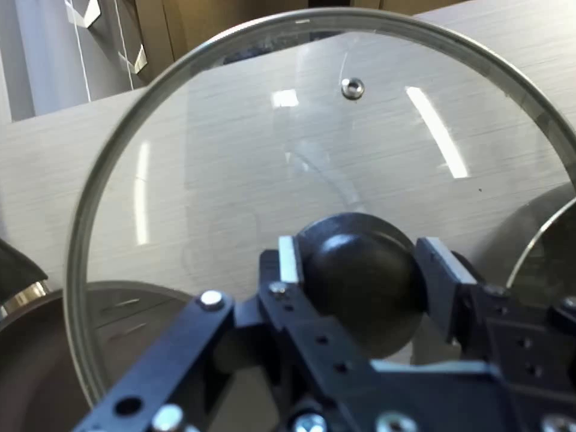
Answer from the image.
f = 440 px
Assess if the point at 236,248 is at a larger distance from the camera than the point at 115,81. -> No
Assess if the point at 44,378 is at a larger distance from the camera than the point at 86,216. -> Yes
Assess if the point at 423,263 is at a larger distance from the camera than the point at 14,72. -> No
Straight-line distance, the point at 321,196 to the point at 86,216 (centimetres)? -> 11.2 centimetres
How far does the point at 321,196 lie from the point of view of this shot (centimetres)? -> 21.3 centimetres
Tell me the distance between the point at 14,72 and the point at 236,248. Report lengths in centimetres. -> 35.9 centimetres
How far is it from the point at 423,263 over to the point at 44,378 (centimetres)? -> 33.4 centimetres
